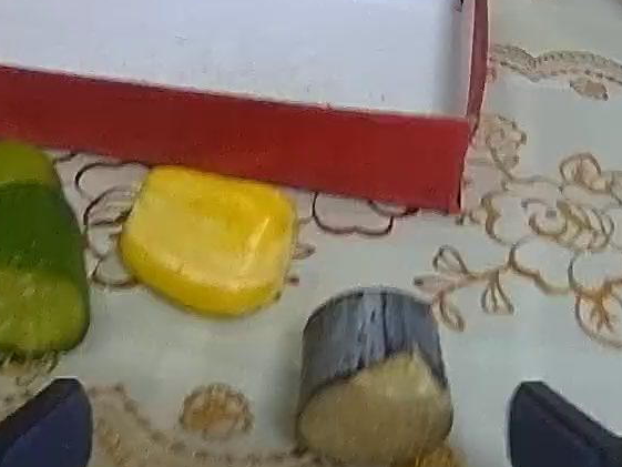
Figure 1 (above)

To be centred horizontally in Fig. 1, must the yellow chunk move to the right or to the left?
right
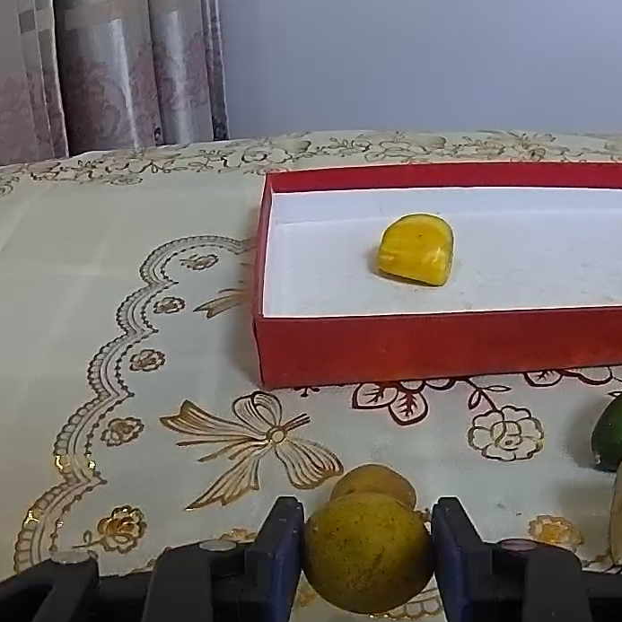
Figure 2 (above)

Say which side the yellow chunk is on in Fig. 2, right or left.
right
